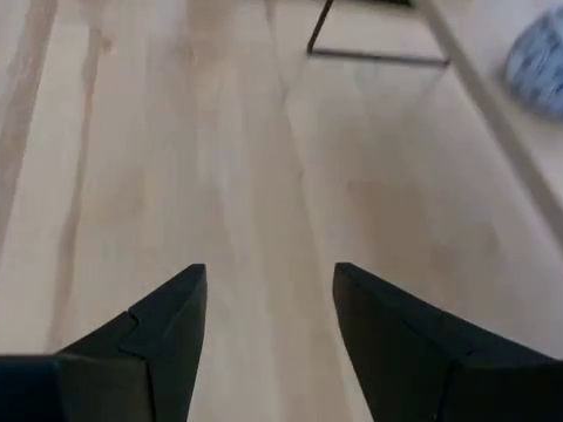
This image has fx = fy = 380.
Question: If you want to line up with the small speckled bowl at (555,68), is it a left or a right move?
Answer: Looks like right.

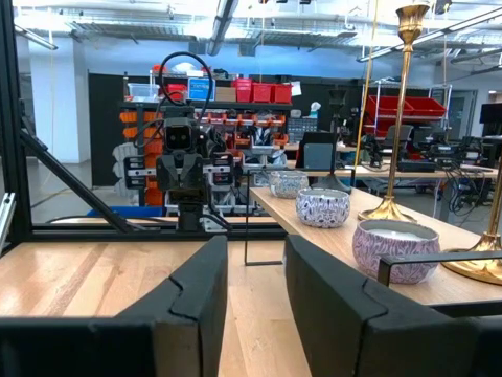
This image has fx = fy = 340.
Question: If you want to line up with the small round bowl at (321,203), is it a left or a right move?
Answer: Looks like right.

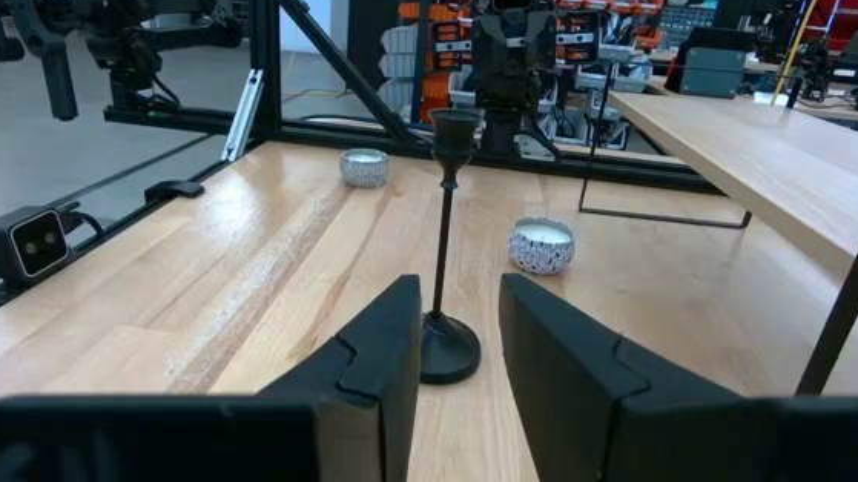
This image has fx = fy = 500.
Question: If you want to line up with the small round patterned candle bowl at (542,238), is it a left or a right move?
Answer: Looks like right.

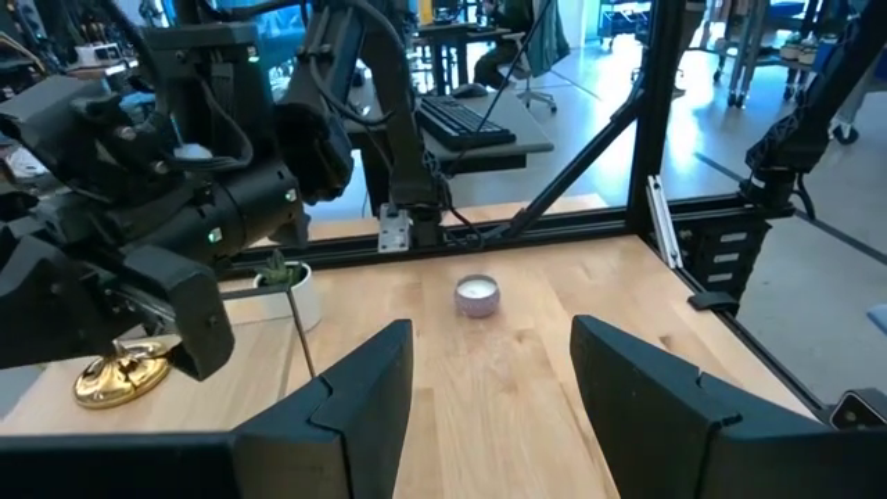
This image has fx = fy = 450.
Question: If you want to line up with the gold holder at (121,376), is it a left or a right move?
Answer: Looks like left.

